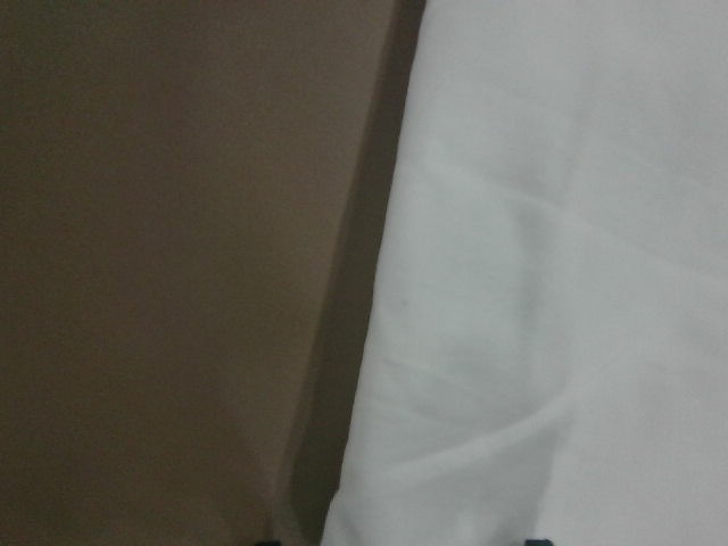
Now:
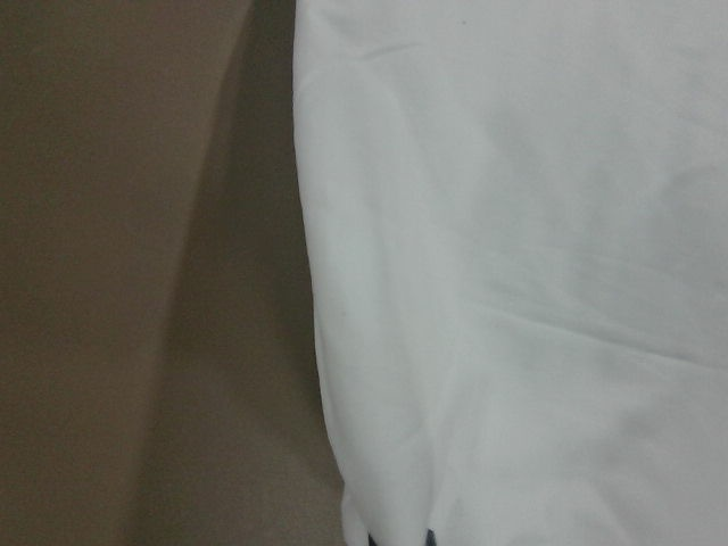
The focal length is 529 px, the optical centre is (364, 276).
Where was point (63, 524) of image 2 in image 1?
out of view
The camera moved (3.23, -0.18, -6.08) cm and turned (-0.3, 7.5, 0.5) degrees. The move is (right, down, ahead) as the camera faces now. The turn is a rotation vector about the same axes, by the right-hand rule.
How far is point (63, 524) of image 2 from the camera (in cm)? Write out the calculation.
Same point in image 1: out of view, so can't triangulate
Estimated depth ≈ 20.2 cm
